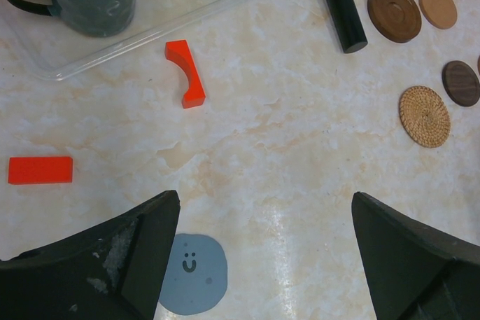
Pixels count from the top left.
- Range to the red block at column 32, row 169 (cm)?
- 28.9 centimeters
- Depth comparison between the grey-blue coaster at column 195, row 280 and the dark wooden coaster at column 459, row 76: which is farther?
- The dark wooden coaster
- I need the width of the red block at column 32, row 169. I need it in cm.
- 2.6 centimeters
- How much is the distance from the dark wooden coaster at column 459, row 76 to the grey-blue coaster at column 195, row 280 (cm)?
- 56.3 centimeters
